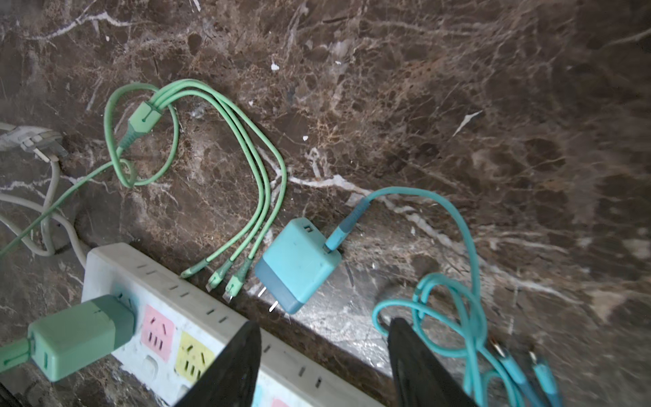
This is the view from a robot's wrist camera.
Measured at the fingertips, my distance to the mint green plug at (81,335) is 19.0 centimetres.
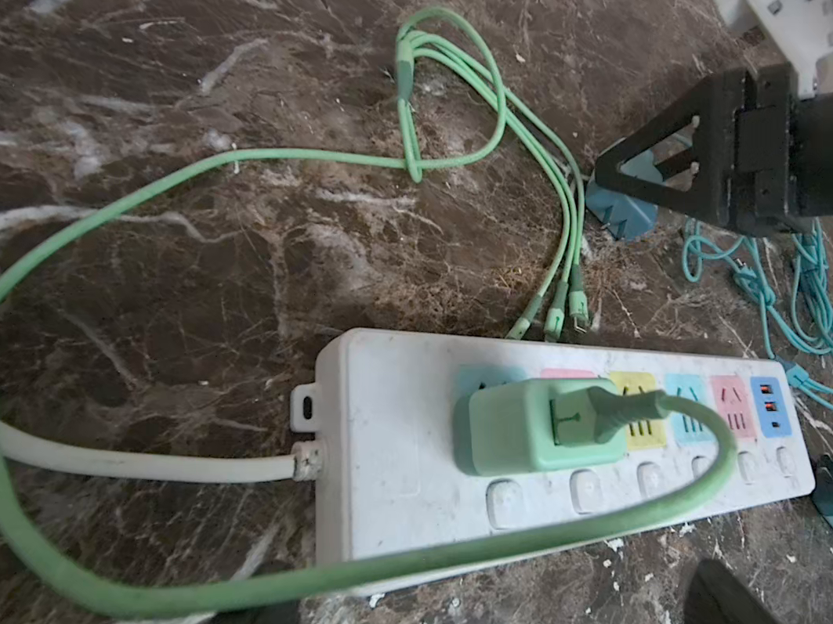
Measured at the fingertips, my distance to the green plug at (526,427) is 6.3 centimetres.
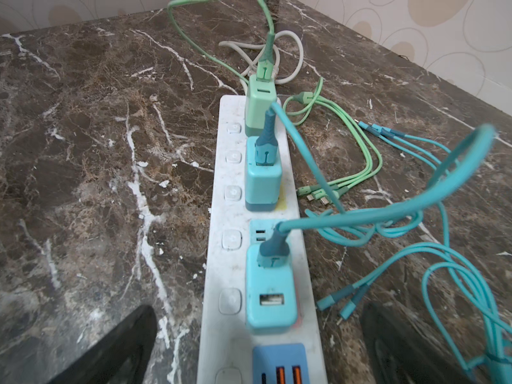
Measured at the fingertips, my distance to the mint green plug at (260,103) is 16.3 centimetres.
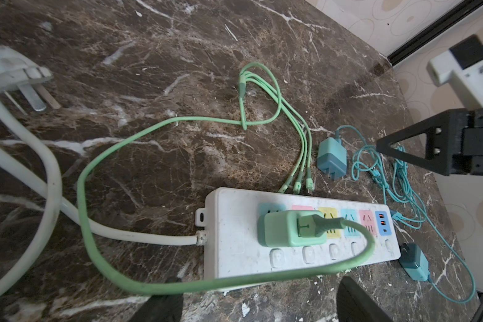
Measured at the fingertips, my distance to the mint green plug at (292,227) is 6.5 centimetres.
